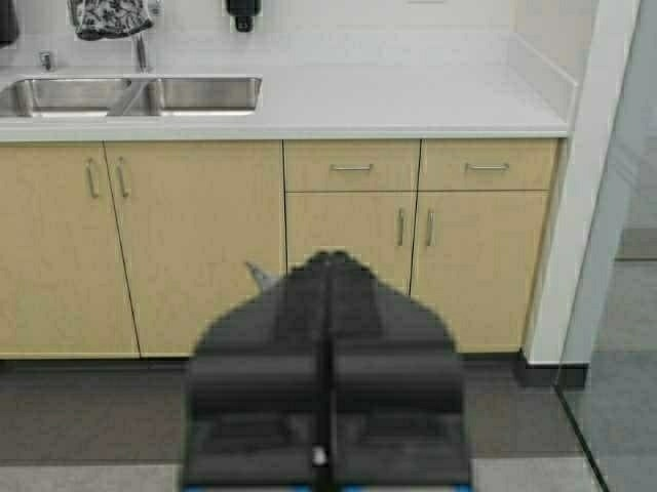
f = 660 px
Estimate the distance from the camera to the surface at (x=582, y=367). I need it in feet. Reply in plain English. Somewhere near 6 ft.
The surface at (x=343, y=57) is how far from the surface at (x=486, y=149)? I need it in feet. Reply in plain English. Close to 2 ft.
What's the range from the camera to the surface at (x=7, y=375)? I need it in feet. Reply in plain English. 6 ft or so.
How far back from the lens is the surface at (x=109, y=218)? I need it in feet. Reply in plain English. It's 5 ft away.
